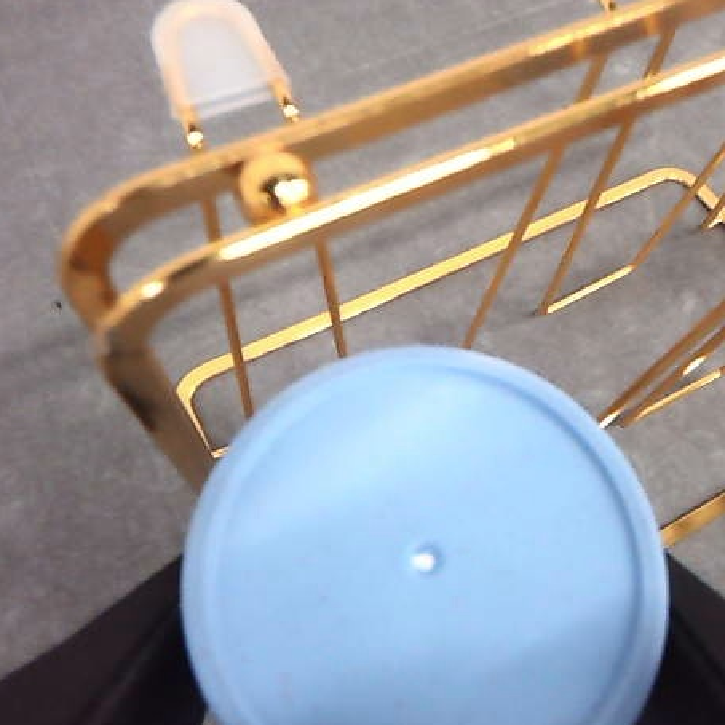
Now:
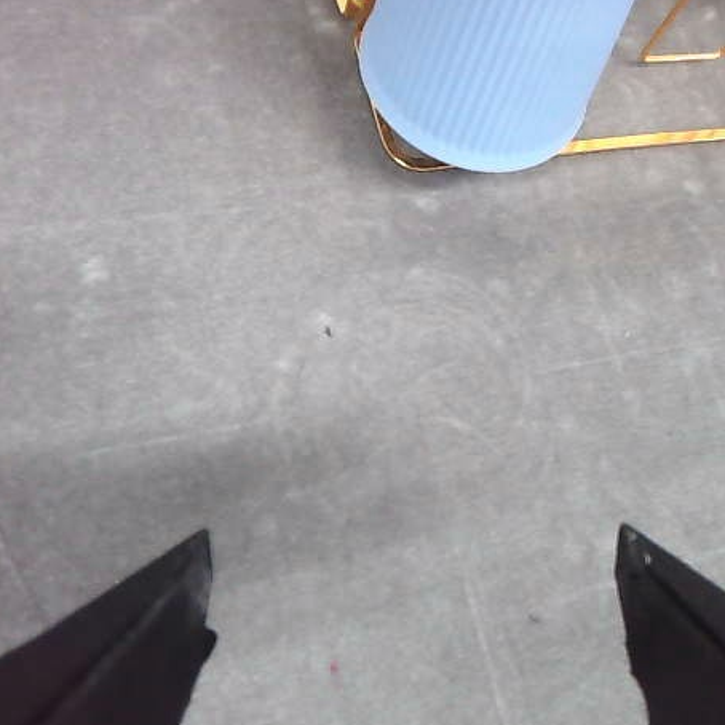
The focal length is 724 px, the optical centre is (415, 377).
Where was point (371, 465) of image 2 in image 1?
out of view
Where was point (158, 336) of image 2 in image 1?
out of view
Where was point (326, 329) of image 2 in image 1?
out of view
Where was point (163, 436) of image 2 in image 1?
out of view
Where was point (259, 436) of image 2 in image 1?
out of view
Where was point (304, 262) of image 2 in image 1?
out of view
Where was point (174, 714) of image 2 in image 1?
on the gripper
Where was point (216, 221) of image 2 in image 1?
out of view
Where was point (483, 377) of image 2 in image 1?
out of view
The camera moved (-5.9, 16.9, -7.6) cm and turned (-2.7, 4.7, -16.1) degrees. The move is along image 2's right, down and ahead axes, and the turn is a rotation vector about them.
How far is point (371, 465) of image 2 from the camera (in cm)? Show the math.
Match in image 1: out of view, so can't triangulate
Estimated depth ≈ 25.3 cm
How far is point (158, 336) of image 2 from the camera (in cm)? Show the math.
Match in image 1: out of view, so can't triangulate
Estimated depth ≈ 24.8 cm
